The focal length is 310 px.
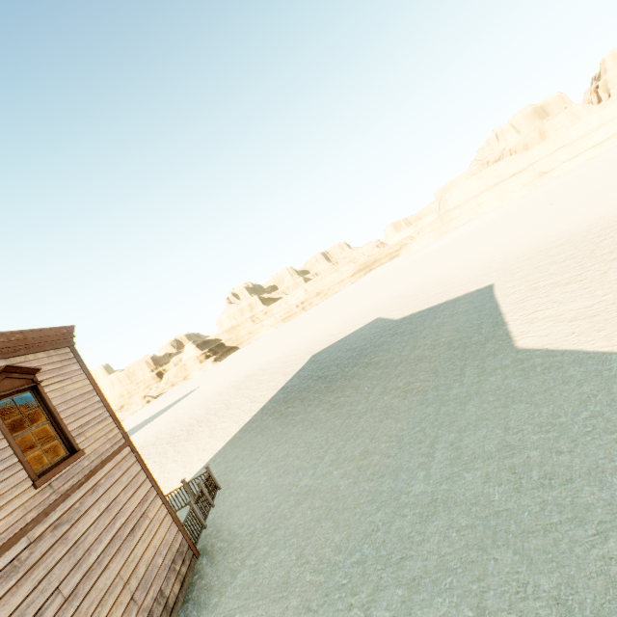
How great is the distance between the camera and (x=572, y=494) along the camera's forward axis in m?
4.81

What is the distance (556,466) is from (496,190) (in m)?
82.1

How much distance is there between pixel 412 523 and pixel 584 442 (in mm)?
3424

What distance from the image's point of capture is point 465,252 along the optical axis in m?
36.0

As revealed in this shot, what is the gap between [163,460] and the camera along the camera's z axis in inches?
784

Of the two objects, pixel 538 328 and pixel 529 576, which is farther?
pixel 538 328

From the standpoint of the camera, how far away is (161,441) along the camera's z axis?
86.2 ft

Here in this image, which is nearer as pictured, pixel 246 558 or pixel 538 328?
pixel 246 558

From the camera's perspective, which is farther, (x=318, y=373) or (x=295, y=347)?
(x=295, y=347)

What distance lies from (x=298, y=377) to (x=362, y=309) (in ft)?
55.6

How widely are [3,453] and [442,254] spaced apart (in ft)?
163

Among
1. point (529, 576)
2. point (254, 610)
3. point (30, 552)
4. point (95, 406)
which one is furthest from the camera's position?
point (95, 406)

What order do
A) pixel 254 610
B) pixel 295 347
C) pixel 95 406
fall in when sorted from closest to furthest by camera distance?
1. pixel 254 610
2. pixel 95 406
3. pixel 295 347

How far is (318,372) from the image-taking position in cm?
1992

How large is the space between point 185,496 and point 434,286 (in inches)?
902

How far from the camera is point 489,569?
14.6 ft

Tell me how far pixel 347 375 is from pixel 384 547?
34.8 feet

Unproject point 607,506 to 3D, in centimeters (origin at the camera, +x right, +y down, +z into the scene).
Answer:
(427, 283, 440)

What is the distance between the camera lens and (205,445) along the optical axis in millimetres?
17906

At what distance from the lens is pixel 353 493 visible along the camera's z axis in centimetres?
749

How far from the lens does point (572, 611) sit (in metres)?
3.60

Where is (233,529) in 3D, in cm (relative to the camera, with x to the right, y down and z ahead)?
(-210, 623, 869)

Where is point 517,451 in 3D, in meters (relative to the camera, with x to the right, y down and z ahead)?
(4.13, 2.83, 6.10)
